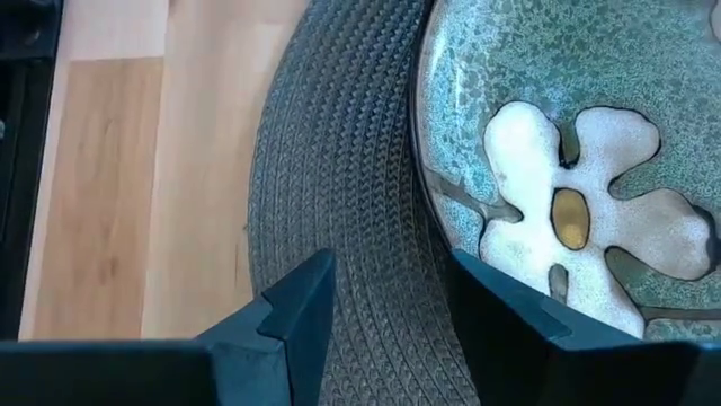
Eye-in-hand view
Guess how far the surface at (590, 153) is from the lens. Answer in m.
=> 0.139m
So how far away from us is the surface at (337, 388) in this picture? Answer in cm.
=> 13.4cm
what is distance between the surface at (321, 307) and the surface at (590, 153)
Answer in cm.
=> 12.0cm
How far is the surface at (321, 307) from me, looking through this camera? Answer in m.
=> 0.082m
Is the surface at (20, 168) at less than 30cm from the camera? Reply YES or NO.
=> YES
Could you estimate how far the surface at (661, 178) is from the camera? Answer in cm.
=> 13.5cm
